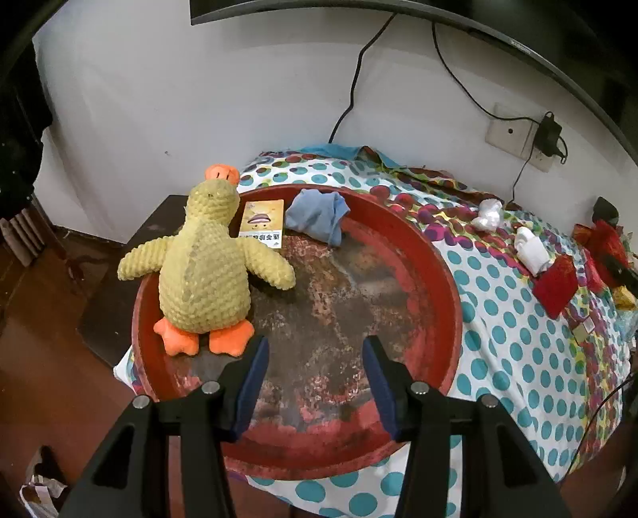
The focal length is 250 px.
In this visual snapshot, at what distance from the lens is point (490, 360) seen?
7.78 inches

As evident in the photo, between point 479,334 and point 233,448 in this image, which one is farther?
point 479,334

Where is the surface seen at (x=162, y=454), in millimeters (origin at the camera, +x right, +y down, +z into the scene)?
(-49, 58, 52)

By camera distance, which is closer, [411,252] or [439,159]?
[411,252]

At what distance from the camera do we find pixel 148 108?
1.344 feet

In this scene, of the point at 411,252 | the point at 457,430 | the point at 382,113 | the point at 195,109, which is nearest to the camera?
the point at 457,430

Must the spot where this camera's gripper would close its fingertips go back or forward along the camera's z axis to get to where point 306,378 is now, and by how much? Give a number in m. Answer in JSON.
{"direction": "forward", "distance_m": 0.074}

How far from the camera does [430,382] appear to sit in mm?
183

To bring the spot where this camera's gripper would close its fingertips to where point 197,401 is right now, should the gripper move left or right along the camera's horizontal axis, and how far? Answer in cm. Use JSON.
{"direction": "left", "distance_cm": 3.9}

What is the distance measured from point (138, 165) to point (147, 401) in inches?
32.02

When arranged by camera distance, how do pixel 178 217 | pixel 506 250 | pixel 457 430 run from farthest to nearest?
pixel 178 217
pixel 506 250
pixel 457 430

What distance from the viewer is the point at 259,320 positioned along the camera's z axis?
238 millimetres

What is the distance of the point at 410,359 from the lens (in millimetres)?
214

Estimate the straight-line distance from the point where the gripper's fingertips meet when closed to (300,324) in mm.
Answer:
108

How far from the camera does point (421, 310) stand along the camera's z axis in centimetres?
24.6

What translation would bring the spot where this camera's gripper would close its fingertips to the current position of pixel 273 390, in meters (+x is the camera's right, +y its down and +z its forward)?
(-0.036, 0.066, 0.066)

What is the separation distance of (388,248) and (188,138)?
53.4cm

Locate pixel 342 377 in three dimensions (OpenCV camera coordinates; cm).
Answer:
(2.5, 9.2, 20.6)

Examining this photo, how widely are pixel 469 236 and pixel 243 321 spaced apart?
0.341 m

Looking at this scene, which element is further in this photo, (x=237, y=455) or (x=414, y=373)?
(x=414, y=373)

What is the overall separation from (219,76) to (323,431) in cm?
59.2

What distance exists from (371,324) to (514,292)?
0.750 feet

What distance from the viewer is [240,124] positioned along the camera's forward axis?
0.434m

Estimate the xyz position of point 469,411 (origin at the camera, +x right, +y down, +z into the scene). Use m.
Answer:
(0.054, 0.048, 0.064)

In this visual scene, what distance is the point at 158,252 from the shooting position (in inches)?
8.67

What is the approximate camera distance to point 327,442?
0.555ft

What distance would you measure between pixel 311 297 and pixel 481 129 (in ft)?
1.384
